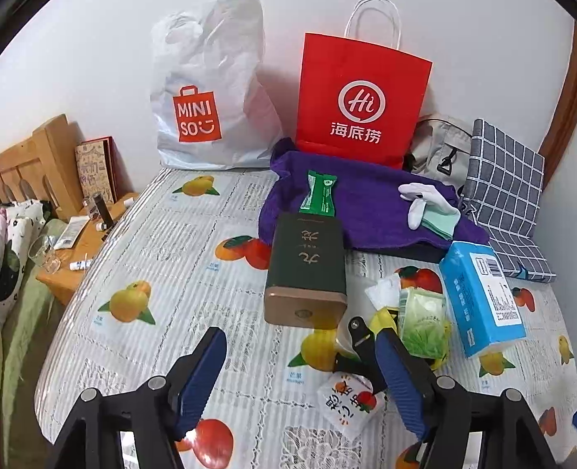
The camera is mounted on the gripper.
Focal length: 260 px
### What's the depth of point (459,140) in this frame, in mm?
Roughly 420 mm from the viewpoint.

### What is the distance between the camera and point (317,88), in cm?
About 40.8 cm from the camera.

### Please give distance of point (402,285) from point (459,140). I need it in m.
Estimated: 0.350 m.

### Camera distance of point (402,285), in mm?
Maybe 319 mm.

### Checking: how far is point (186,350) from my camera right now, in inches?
Close to 9.4 in.

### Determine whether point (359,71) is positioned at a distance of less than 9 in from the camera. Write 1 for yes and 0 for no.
0

